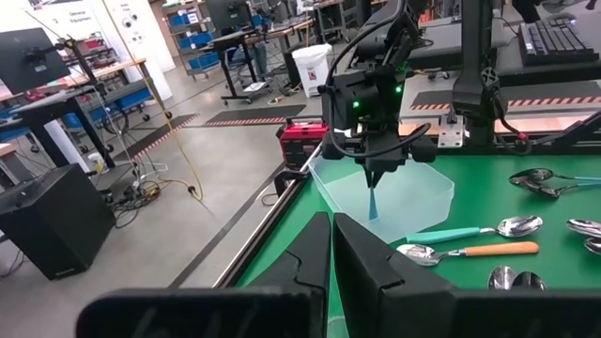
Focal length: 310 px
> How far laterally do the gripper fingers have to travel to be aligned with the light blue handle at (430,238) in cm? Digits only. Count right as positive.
18.8
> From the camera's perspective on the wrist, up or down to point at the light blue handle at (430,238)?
down
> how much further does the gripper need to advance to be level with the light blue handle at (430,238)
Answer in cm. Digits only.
31.5
